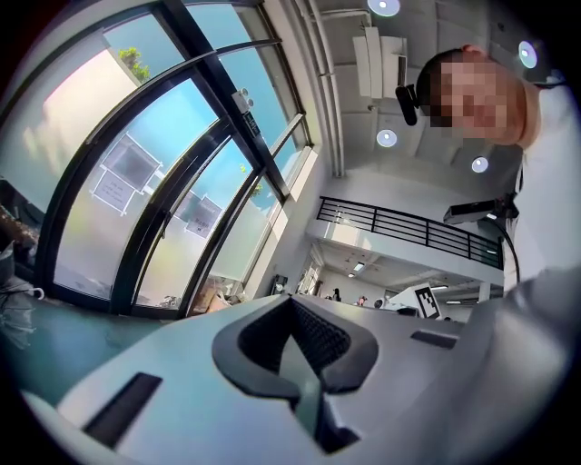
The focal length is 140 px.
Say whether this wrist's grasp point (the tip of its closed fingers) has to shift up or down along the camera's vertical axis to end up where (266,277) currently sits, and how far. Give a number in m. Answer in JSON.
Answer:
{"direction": "down", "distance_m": 0.814}

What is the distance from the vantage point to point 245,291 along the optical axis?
2.374m

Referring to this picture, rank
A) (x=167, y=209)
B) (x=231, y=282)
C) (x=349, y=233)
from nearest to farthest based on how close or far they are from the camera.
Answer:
(x=167, y=209), (x=231, y=282), (x=349, y=233)

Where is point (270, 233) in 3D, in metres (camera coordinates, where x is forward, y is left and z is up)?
(2.807, 0.372, -0.022)

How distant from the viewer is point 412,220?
310.2 centimetres

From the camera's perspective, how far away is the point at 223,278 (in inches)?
79.09

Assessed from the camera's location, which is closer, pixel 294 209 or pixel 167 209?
pixel 167 209

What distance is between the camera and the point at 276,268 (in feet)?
9.251

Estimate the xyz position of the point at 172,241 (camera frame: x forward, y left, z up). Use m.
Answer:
(1.278, 1.310, -0.094)

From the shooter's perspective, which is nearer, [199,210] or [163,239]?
[163,239]

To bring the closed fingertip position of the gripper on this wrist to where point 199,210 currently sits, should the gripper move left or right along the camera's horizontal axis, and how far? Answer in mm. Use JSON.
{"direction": "left", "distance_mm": 1103}

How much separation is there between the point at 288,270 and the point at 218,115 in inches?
126.40

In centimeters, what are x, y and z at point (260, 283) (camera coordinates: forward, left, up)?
(241.4, 51.6, -94.3)

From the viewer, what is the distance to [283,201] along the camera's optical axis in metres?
3.041

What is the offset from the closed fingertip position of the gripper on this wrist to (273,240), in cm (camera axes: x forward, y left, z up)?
(262.9, 29.8, -9.6)

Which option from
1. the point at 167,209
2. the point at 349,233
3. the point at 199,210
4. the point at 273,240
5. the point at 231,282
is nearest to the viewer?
the point at 167,209

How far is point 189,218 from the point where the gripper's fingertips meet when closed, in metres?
1.778

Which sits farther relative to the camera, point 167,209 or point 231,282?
point 231,282

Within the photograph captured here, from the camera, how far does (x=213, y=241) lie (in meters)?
1.763

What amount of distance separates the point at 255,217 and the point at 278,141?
161.6cm

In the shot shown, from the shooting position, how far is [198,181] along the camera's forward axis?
1.402 meters

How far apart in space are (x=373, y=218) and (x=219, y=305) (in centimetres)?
408.7

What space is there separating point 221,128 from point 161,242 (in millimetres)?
1531

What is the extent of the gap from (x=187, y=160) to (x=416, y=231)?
507.9cm

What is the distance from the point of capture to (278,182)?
2.594m

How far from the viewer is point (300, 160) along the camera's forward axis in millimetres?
3354

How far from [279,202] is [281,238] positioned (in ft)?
2.646
